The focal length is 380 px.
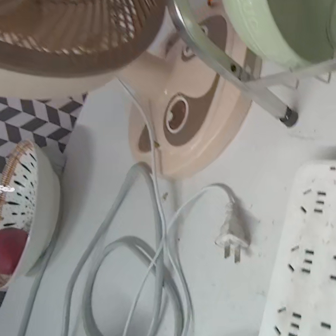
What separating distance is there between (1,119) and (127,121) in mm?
273

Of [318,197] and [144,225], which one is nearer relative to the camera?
[318,197]

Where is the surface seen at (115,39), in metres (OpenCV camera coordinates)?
(-0.038, -0.097, 0.327)

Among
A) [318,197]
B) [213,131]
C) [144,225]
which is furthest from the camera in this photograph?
[144,225]

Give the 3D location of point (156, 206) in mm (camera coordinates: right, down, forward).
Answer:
(-7, 39, 435)

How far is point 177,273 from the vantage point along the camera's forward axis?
0.38 metres

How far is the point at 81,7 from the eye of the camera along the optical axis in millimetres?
323

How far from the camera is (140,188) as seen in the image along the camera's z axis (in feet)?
1.57

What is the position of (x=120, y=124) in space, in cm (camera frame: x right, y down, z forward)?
(-5.7, -5.7, 56.8)

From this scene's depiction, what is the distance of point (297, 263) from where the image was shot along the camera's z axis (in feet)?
0.86

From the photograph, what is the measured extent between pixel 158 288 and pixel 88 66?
0.20 meters

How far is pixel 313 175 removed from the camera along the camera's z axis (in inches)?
10.61

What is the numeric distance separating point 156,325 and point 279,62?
10.26 inches

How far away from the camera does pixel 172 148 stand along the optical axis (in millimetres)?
434

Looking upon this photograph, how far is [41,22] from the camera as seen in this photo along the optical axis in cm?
30.5

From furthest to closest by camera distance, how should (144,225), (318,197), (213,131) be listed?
(144,225)
(213,131)
(318,197)

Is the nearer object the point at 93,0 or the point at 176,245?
the point at 93,0

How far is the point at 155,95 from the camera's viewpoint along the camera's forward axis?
47.6 centimetres

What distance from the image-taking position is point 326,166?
0.26 metres

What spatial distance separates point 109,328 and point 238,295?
176 millimetres

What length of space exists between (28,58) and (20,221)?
1.456 feet

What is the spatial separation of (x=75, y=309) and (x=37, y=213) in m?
0.13
